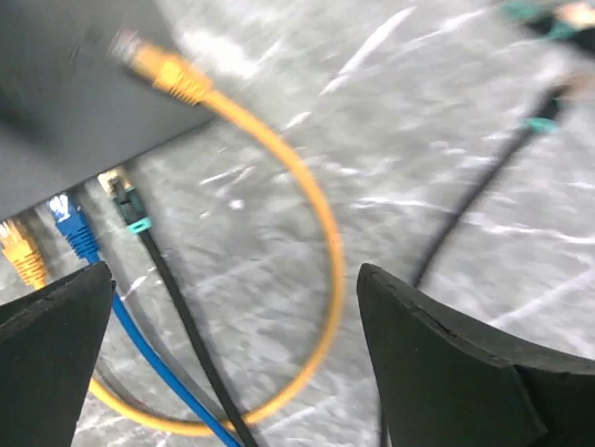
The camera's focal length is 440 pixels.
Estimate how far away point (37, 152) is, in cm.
19.8
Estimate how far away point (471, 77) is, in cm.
24.5
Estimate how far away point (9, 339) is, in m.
0.087
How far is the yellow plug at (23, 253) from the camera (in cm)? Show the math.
Physical size ≈ 1.5 cm
Edges: (10, 262), (36, 245)
Size in pixels = sqrt((36 - 10)^2 + (262 - 245)^2) = 31 px
Depth = focal length * physical size / size in pixels = 440 * 1.5 / 31 = 21.3 cm
